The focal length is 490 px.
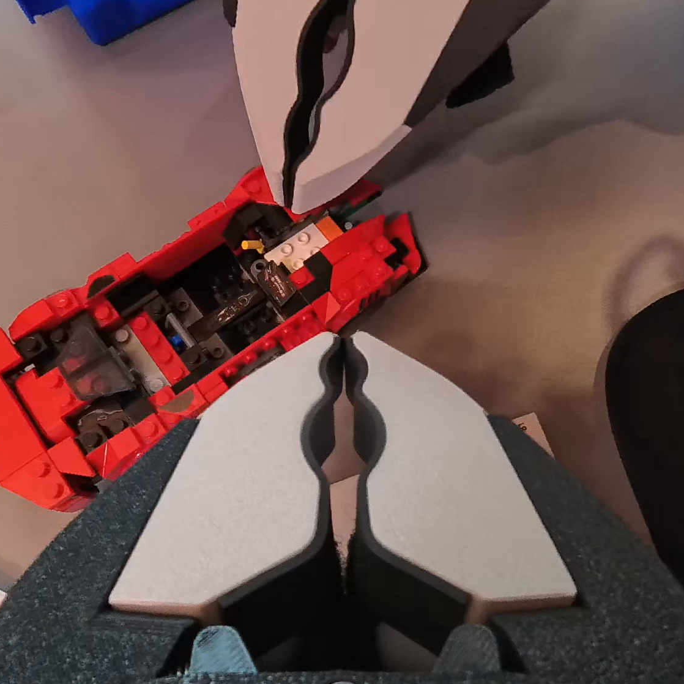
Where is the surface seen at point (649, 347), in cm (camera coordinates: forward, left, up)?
(18.1, -11.3, -0.3)

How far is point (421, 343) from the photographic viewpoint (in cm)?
19.7

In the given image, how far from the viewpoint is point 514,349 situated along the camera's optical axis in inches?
7.68

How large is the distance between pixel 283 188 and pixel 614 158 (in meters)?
0.15

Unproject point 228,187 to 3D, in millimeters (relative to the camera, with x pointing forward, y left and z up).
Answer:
(221, 50, 67)

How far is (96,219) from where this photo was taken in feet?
0.71

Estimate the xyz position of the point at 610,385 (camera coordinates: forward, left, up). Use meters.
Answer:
(0.187, -0.102, -0.017)

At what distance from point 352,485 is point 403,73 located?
0.13m

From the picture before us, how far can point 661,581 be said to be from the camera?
64 mm

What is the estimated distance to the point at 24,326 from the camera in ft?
0.55

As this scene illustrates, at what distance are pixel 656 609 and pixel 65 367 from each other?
16.8 cm

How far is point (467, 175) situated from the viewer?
0.22 m

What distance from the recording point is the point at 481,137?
0.741 feet

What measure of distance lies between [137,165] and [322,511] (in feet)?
0.67

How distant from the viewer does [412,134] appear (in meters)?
0.23

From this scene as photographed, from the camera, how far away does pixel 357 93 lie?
14.7cm
